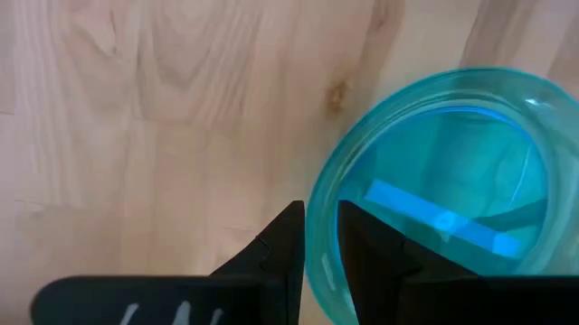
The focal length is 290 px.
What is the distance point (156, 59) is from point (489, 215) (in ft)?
0.583

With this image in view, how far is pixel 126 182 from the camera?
130 mm

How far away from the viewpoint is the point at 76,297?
3.5 cm

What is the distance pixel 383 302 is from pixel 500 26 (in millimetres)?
138

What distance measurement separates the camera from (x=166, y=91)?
123 millimetres

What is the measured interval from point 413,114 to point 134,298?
0.134 meters

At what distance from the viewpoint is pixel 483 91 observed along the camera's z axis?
137mm

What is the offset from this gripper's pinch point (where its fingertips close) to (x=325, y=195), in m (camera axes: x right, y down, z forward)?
(0.006, -0.004, 0.033)

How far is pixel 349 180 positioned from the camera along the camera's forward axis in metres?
0.142

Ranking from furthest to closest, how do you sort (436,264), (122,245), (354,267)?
(122,245) → (354,267) → (436,264)

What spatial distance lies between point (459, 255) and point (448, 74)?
0.095m

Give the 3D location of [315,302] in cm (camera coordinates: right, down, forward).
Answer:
(1.3, 7.4, 15.8)

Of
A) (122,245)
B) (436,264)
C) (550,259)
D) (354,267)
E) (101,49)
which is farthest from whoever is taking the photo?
(550,259)

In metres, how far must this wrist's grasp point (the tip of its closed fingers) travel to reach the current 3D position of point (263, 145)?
0.044

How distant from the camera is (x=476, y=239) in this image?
0.510 ft

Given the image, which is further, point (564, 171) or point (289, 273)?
point (564, 171)

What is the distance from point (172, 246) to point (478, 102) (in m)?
0.162

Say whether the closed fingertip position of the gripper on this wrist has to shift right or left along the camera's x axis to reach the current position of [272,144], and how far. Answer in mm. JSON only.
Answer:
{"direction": "left", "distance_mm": 19}

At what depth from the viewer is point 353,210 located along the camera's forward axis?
0.304 feet

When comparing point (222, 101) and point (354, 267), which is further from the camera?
point (222, 101)

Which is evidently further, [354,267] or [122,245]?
[122,245]

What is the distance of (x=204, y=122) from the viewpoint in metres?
0.128

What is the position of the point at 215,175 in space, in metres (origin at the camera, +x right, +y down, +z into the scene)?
(-0.035, 0.005, 0.135)

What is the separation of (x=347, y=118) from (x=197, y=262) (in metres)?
0.101

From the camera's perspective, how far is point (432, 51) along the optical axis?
0.431ft

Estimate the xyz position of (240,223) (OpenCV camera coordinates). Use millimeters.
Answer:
(-25, 28, 142)

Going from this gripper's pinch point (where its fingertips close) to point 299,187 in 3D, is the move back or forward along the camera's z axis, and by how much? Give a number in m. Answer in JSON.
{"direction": "forward", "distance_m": 0.032}
